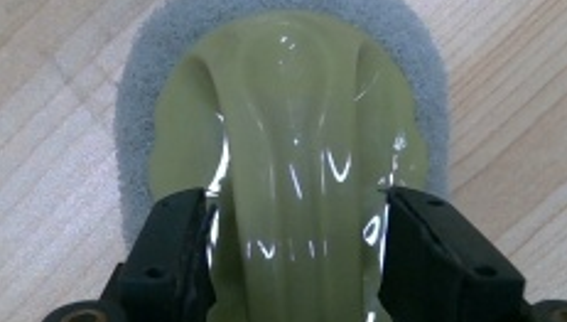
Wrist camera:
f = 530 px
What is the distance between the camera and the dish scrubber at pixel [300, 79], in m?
0.095 metres
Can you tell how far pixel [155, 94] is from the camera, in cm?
14.5 centimetres
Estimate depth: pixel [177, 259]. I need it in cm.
7.6 centimetres
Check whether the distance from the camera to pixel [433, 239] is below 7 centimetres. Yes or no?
no
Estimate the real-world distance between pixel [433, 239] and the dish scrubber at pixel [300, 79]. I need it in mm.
35 millimetres
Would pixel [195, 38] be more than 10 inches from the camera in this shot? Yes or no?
no
